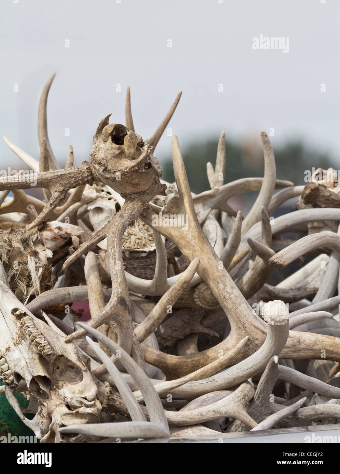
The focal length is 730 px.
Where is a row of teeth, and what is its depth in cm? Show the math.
Location: (36, 336)
Endpoints: (23, 317), (48, 355)
Size in the image = sqrt((48 - 23)^2 + (355 - 317)^2) = 45 px
Actual size ≈ 7.0 cm
Depth = focal length * actual size / size in the image = 730 * 7.0 / 45 = 113.6 cm
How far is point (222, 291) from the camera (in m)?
1.25
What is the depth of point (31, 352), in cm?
112.0
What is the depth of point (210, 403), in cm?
116.3
